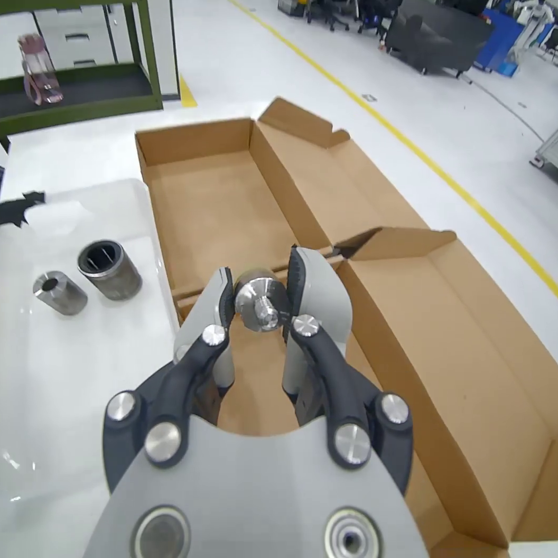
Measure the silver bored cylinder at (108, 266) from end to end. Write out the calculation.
True span ≈ 8.2 cm
Opposite edges: (87, 245), (136, 294)
Span in the image = √((136 - 87)² + (294 - 245)²) = 69 px
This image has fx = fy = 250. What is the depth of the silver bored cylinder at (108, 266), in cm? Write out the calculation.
Distance = focal length · true span / span in the image = 250 · 8.2 / 69 = 29.7 cm
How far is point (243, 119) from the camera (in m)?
0.47
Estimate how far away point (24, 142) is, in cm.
48.0
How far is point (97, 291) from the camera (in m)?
0.34
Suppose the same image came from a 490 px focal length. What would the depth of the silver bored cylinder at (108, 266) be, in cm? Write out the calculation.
Distance = focal length · true span / span in the image = 490 · 8.2 / 69 = 58.2 cm
